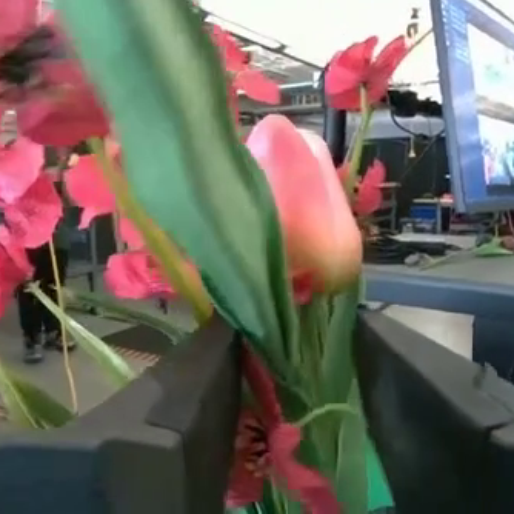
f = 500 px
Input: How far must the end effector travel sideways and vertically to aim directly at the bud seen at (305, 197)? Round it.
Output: The horizontal and vertical correction to target the bud seen at (305, 197) is 0 cm right and 3 cm up.
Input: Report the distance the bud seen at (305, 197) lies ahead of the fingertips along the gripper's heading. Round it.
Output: For the fingertips to be even with the bud seen at (305, 197), the arm must advance 1 cm.
